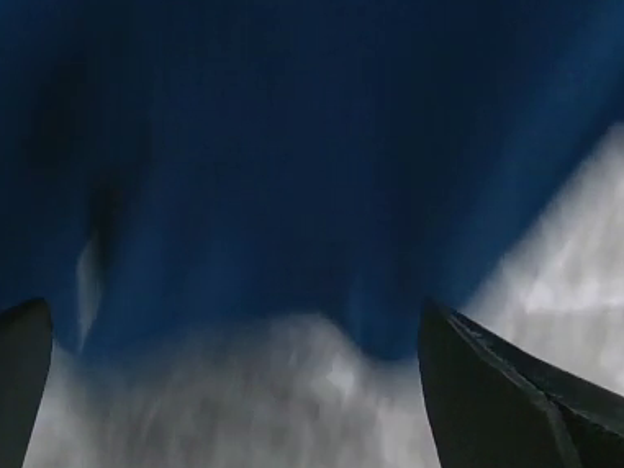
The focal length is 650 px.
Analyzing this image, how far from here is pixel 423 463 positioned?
16.32 inches

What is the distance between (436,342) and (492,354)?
0.023 metres

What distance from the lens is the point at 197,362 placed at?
1.304 feet

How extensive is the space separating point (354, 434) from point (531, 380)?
327 mm

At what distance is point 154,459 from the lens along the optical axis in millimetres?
369

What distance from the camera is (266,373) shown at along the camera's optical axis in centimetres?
40.7

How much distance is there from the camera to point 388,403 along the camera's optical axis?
424 mm

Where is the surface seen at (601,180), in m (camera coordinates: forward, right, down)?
(0.550, 0.237, -0.044)

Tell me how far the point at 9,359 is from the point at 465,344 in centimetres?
8.6

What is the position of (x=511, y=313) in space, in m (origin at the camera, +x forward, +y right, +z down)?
(0.476, 0.142, 0.057)

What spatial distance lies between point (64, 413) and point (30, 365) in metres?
0.260

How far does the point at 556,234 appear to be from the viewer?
51.5 centimetres

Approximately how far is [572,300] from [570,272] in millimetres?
22

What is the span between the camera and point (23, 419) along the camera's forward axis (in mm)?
128

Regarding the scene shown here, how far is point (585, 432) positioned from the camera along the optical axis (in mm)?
79

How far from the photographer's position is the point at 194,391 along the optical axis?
15.37 inches

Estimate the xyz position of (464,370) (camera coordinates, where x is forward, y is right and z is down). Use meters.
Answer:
(0.119, 0.027, 0.025)
